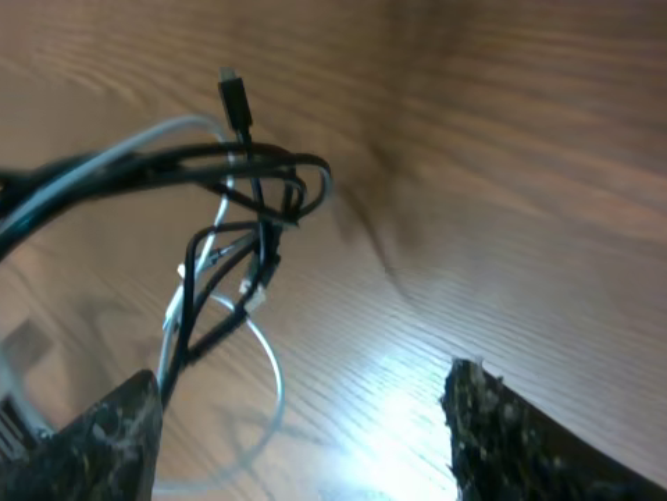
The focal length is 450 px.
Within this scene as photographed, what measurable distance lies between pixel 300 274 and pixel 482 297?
12.1 cm

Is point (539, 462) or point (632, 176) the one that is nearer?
point (539, 462)

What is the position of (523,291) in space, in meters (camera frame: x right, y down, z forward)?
(0.099, 0.022, 0.248)

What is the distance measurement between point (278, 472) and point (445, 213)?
0.220 metres

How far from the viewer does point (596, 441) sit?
9.16 inches

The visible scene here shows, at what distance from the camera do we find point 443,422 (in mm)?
269

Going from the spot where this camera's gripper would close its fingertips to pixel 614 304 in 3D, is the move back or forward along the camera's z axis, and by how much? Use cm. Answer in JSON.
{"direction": "forward", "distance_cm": 13.4}

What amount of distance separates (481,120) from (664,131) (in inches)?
3.20

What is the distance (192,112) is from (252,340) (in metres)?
0.195

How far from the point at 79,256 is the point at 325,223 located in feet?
0.990

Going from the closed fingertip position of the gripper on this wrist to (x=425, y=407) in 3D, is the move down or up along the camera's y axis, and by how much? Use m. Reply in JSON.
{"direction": "down", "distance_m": 0.058}

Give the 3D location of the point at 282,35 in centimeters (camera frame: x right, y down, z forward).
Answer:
(-3.7, -15.5, 32.2)

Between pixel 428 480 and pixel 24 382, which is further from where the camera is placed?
pixel 24 382

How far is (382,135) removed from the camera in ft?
0.937

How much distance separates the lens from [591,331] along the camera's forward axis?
233 mm

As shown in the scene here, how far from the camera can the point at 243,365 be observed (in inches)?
13.50

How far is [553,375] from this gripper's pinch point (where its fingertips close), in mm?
192

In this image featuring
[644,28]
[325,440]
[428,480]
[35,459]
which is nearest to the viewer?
[35,459]

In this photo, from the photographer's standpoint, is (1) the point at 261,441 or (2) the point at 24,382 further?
(2) the point at 24,382

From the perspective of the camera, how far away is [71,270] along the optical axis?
1.519ft

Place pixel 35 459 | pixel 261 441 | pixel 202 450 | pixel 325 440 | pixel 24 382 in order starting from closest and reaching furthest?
1. pixel 35 459
2. pixel 325 440
3. pixel 261 441
4. pixel 202 450
5. pixel 24 382

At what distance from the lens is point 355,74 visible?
29.4 cm

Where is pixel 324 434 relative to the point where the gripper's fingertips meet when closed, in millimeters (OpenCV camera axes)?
(2, 91, 214)

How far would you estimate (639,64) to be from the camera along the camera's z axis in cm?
22.3

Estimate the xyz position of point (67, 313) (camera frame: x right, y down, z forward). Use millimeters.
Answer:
(-291, 69, 467)

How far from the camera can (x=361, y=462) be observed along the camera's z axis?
11.61 inches
